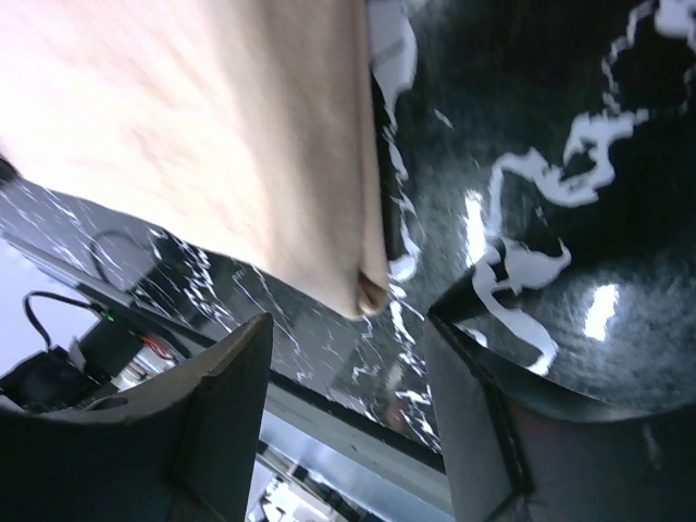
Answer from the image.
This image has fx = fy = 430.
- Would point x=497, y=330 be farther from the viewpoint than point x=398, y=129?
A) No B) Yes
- B
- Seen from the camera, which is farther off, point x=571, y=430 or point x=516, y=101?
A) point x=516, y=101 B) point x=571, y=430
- A
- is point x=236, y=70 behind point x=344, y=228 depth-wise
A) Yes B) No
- B
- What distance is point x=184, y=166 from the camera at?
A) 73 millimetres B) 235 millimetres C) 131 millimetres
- C
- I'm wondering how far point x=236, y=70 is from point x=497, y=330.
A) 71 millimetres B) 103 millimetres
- B
